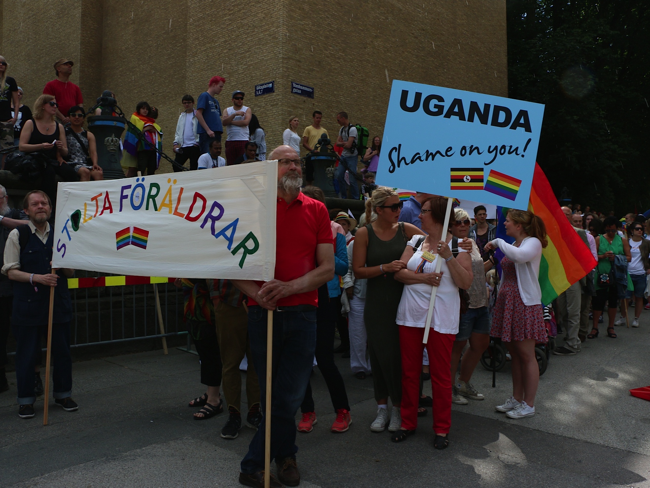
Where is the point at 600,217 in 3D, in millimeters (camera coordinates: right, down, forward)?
(10341, -988, 20887)

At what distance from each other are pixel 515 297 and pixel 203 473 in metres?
3.02

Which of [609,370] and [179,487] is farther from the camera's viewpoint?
[609,370]

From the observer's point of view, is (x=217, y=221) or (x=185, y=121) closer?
(x=217, y=221)

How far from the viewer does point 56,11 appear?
2584cm

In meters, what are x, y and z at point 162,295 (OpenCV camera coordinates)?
(-2.25, 0.71, 7.85)

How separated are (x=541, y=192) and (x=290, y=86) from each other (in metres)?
13.2

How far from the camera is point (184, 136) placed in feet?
37.1

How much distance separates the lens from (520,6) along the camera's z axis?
2900cm

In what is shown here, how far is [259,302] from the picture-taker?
3503 millimetres

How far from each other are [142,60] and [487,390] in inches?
859

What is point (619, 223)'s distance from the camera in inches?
383

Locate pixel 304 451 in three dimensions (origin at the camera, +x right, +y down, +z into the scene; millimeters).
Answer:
(-151, 1539, 4192)

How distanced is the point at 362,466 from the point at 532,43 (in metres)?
27.1

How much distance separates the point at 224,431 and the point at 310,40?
51.6ft

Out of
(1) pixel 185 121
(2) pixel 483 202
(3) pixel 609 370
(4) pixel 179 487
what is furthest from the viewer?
(1) pixel 185 121

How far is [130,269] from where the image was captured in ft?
14.6

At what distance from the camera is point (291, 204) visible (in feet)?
11.8

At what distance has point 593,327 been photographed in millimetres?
9141

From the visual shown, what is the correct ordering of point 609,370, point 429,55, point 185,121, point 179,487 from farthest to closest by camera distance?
point 429,55
point 185,121
point 609,370
point 179,487

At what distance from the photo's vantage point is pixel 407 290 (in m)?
4.51

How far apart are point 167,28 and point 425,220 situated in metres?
20.8
